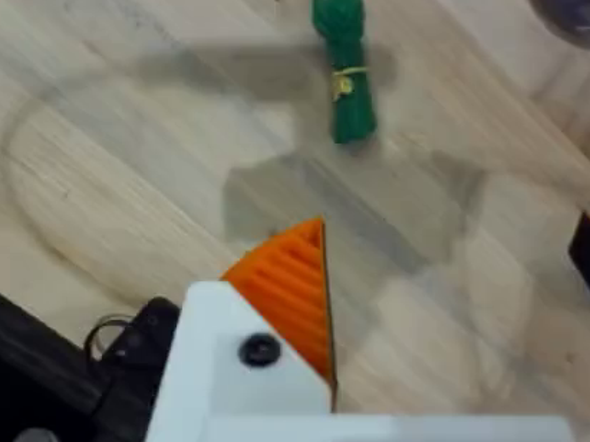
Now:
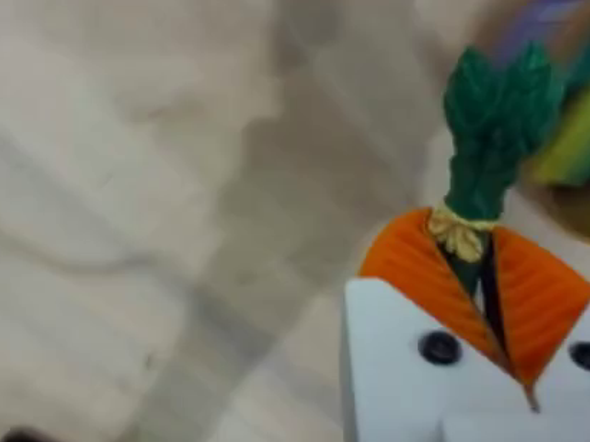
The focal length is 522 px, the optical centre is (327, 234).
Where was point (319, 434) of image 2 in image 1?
[425, 322]
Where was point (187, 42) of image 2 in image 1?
out of view
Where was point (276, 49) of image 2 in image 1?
out of view
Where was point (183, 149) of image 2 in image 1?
[304, 30]
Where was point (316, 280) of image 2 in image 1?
[418, 158]
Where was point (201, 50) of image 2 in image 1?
out of view
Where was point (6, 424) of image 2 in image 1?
[151, 288]
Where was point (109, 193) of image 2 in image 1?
[245, 69]
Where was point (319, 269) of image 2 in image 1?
[420, 146]
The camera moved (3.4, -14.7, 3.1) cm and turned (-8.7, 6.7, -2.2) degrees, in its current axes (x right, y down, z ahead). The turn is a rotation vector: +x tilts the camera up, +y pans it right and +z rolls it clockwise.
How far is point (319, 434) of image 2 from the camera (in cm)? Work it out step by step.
In image 1: (425, 322)
Lens distortion: small
Without the rotation = (425, 322) rotated by (8.7, -6.7, 2.2) degrees = (360, 244)
Parallax in y = 244 - 434 = -190 px
Pixels from centre = 244 - 234 = 10 px
Depth = (focal length × move down - pixels from centre × move ahead) / parallax = (522 × (-14.7) - 10 × 3.1) / (-190) = (-7673.4 - 31) / (-190) = -7704.4 / (-190) = 40.5 cm
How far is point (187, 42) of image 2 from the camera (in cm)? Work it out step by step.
In image 1: out of view, so can't triangulate
Depth by eye ≈ 28.2 cm
